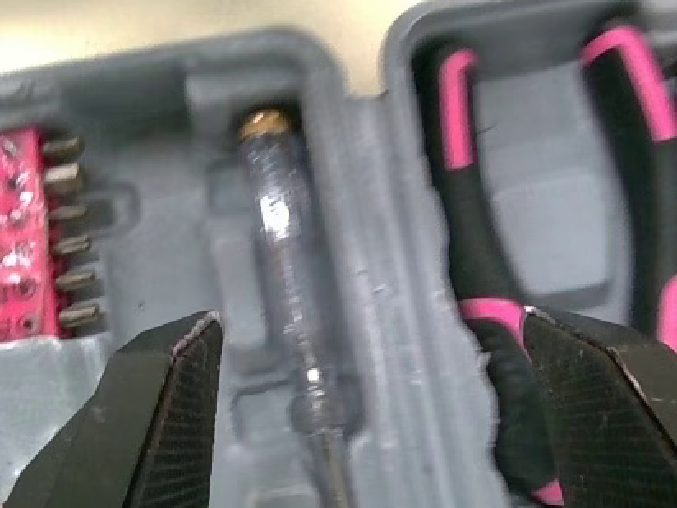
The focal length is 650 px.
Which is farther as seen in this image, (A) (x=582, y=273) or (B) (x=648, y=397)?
(A) (x=582, y=273)

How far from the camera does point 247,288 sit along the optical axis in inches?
5.53

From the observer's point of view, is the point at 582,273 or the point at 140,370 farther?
the point at 582,273

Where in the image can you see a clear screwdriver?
[291, 262]

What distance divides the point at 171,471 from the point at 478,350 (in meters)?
0.079

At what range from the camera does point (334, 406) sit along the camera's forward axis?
0.133 meters

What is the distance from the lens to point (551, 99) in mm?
150

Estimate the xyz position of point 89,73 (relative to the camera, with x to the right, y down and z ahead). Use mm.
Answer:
(-53, -39, 138)

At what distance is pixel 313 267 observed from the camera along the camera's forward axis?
138 millimetres

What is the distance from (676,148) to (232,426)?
0.111 m

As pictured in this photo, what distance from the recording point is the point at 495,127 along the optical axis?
0.484ft

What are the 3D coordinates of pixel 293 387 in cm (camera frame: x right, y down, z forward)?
(-1.0, 2.8, 13.5)

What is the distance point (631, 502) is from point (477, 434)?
0.060 m

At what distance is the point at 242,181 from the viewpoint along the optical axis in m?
0.146

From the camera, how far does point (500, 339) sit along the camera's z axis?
0.431 ft

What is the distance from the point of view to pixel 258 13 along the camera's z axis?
15.8cm

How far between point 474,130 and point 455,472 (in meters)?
0.071

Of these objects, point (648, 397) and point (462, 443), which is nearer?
point (648, 397)
